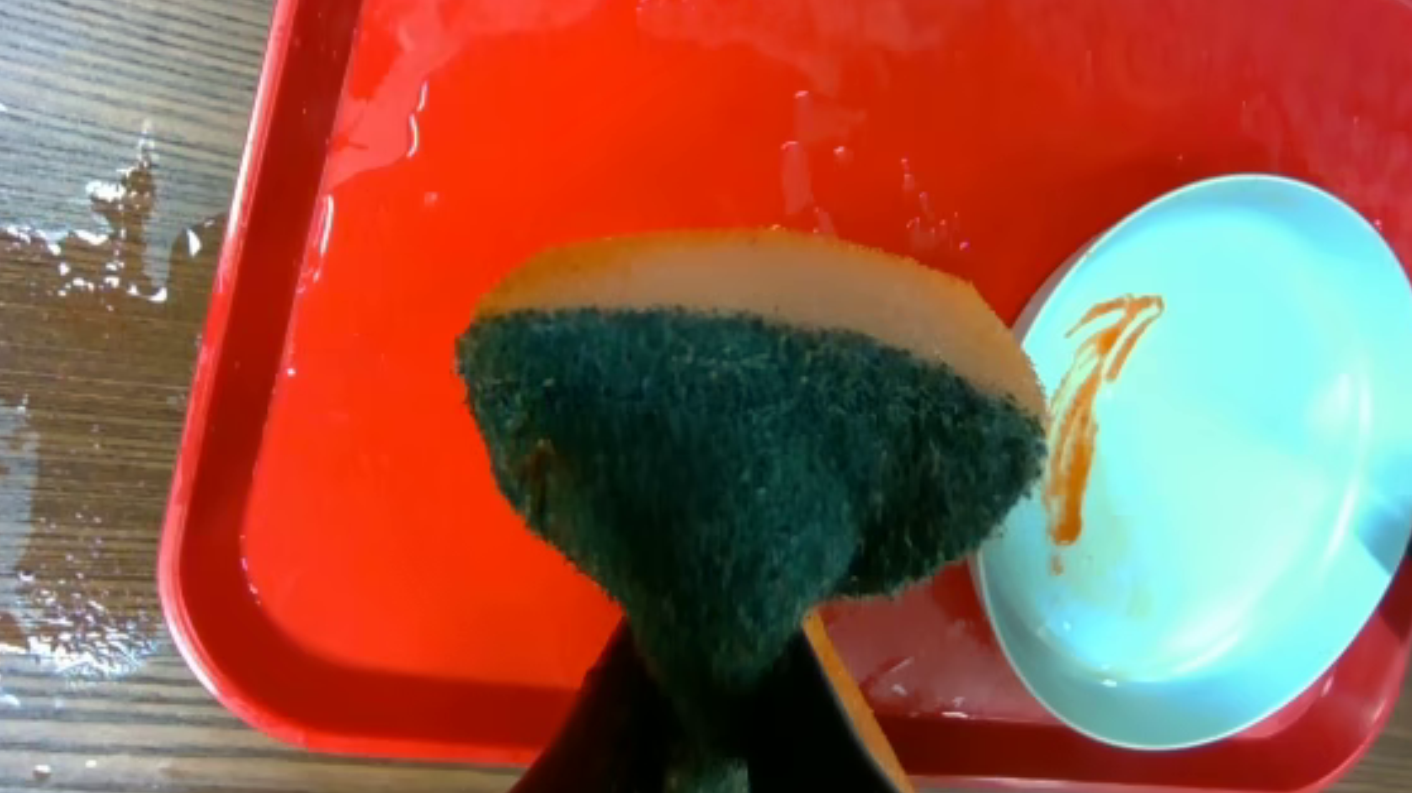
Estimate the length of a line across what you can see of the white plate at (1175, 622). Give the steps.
True size ≈ 19.0 cm
Edges: (1159, 749), (1263, 177)
Size in pixels = sqrt((1263 - 1159)^2 + (749 - 177)^2) = 581 px
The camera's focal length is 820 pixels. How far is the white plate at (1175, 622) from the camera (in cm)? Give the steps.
Depth = focal length * true size / size in pixels = 820 * 19.0 / 581 = 26.8 cm
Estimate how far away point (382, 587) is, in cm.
20.5
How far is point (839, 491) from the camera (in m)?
0.077
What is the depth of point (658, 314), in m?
0.074
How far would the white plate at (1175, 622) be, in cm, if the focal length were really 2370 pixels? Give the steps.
Depth = focal length * true size / size in pixels = 2370 * 19.0 / 581 = 77.5 cm
